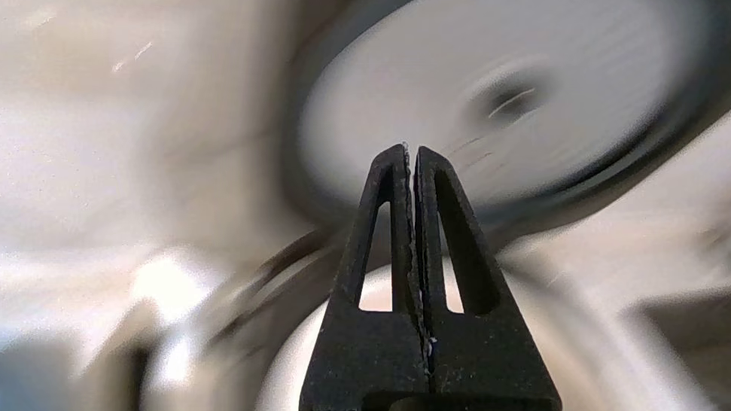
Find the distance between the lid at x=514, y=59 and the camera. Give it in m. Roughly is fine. 0.24 m
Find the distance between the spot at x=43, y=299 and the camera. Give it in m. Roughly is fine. 0.47 m
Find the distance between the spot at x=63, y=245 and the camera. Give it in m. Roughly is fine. 0.44 m
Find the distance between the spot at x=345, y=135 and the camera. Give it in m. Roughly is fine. 0.26 m
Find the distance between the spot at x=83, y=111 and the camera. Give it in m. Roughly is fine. 0.39 m
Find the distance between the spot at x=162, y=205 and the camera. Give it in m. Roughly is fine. 0.46 m
